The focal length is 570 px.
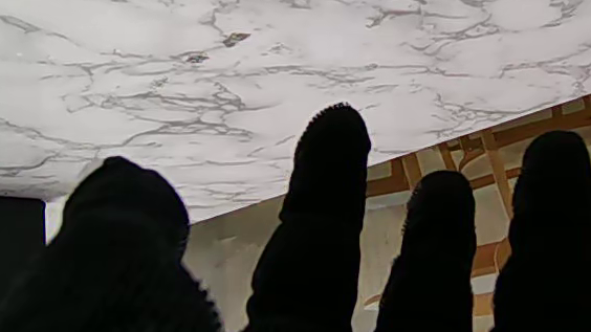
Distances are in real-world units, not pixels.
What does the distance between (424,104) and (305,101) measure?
0.089 m

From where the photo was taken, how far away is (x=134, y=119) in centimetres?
34.1

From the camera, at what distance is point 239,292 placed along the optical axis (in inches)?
29.97

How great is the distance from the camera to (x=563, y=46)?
313 millimetres

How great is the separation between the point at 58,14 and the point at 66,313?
0.600 feet

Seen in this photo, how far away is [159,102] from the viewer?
1.054 feet

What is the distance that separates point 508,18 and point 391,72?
7.5cm

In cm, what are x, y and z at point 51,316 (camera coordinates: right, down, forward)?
(-2.6, 1.6, 7.0)

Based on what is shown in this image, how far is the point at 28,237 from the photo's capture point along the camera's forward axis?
0.481 metres

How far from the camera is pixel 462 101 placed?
389mm

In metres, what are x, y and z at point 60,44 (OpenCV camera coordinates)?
(-0.093, -0.050, 0.248)

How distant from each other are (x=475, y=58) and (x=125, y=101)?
191 millimetres

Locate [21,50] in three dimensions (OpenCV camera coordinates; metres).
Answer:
(-0.108, -0.047, 0.251)

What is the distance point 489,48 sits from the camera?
304 mm

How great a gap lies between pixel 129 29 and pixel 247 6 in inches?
1.90

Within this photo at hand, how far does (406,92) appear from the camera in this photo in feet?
1.167

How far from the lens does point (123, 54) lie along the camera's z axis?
26.5cm
